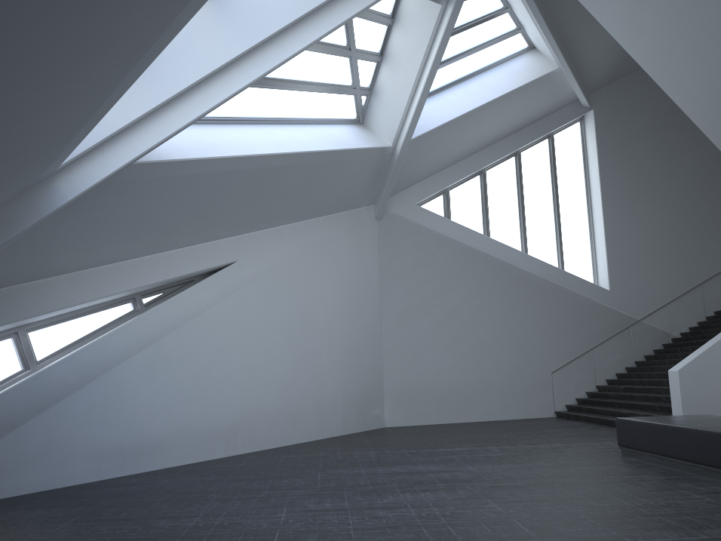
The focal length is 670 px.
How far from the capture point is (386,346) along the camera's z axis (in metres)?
17.9

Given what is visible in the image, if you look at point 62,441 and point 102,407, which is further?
point 102,407

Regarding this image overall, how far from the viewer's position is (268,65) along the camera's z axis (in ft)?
32.4

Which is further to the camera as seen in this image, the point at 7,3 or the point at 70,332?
the point at 70,332

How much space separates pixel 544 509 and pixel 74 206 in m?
7.00

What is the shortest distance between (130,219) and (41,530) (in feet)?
16.7

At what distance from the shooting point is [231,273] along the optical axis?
12.8 meters

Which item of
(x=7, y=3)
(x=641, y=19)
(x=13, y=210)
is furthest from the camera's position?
(x=641, y=19)

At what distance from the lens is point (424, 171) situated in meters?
18.7

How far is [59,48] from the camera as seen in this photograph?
3.42 m

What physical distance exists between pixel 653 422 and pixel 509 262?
1040 centimetres

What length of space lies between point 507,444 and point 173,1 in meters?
10.4

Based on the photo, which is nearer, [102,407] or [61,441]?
[61,441]

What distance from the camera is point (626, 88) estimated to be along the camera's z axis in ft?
72.6

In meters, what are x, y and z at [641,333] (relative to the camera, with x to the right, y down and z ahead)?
(8.72, 1.97, 20.77)

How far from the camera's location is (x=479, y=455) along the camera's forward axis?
36.0ft

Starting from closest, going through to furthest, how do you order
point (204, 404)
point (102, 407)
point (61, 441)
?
point (61, 441)
point (102, 407)
point (204, 404)

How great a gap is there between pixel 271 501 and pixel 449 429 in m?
9.33

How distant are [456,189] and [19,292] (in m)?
13.6

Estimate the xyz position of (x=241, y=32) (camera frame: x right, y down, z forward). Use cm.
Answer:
(-169, -337, 953)

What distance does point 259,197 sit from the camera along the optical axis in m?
13.0

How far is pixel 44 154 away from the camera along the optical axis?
250 inches

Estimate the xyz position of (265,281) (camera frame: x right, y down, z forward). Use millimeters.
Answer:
(-1923, 231, 13582)
